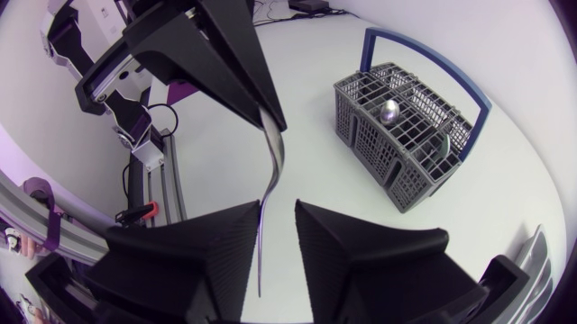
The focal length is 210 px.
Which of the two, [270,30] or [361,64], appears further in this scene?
[270,30]

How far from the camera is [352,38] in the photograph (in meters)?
0.638

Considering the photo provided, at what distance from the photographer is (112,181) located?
119.5cm

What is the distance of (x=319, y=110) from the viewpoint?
0.448 meters

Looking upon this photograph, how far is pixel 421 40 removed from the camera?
1.790 ft

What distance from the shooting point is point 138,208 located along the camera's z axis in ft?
1.022

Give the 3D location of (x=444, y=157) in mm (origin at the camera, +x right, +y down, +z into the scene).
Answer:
(203, 7, 195)

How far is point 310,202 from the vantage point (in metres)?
0.330

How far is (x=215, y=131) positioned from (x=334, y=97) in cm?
29.6

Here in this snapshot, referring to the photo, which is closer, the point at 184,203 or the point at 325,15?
the point at 184,203

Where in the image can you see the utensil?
(278, 168)

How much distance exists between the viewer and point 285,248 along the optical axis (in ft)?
0.960

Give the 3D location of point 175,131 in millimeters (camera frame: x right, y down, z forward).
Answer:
(-291, -55, 516)

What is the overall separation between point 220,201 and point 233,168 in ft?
0.234

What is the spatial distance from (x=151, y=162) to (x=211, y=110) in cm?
21.7

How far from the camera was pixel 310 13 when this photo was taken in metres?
0.863

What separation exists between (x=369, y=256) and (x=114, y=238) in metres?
0.064

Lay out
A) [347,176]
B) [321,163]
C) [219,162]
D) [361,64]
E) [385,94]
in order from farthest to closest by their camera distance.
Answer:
[219,162] > [321,163] > [347,176] > [361,64] > [385,94]

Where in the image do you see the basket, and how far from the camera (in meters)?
(407, 126), 0.244 meters

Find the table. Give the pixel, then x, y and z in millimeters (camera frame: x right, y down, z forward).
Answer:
(297, 62), at (54, -274, 586)
